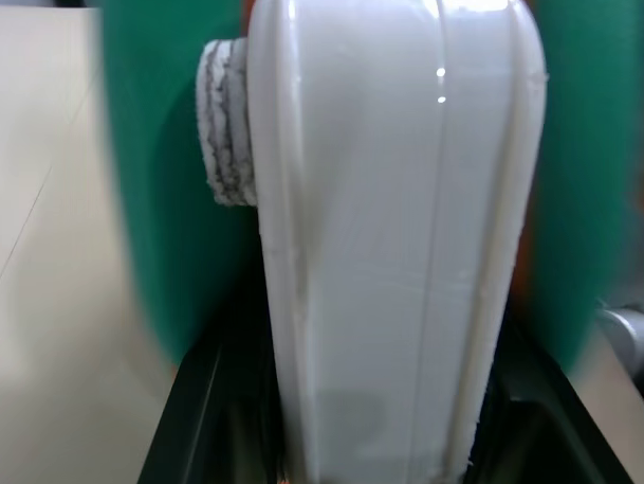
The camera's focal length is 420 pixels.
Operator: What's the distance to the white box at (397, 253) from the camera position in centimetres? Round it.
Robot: 5 cm
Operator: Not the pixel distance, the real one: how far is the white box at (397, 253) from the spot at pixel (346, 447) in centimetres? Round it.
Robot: 3 cm
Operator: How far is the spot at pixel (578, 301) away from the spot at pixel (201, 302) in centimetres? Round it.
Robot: 6 cm
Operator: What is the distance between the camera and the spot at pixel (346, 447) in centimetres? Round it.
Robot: 6 cm
